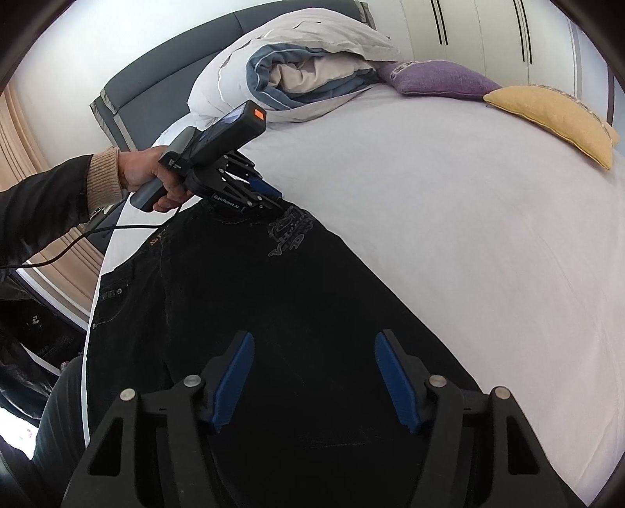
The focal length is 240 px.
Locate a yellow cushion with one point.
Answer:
(555,117)

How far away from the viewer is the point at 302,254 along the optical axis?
0.23 meters

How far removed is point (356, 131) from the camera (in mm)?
413

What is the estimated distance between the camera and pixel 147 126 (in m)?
0.85

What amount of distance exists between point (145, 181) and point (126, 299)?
0.563 feet

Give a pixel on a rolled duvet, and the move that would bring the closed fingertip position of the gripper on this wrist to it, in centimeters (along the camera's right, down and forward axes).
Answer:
[296,78], offset (-4.0, -47.9, 29.9)

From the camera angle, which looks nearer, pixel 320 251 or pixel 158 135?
pixel 320 251

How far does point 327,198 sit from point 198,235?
0.585ft

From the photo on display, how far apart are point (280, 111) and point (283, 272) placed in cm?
42.9

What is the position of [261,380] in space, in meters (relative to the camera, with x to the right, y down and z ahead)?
(-0.037, 0.080, 0.154)

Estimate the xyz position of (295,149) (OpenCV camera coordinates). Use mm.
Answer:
(-34, -228, 420)

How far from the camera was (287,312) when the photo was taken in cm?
18.9

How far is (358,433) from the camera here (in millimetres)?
118

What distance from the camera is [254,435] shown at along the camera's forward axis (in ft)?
0.41

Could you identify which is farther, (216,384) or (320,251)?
(320,251)

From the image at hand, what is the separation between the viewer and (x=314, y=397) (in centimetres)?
14.0

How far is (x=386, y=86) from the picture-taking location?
23.37 inches

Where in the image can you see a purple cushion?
(441,78)

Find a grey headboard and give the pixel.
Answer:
(163,78)

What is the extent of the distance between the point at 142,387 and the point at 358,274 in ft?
0.79

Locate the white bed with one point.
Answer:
(449,203)

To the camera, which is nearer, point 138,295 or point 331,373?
point 331,373
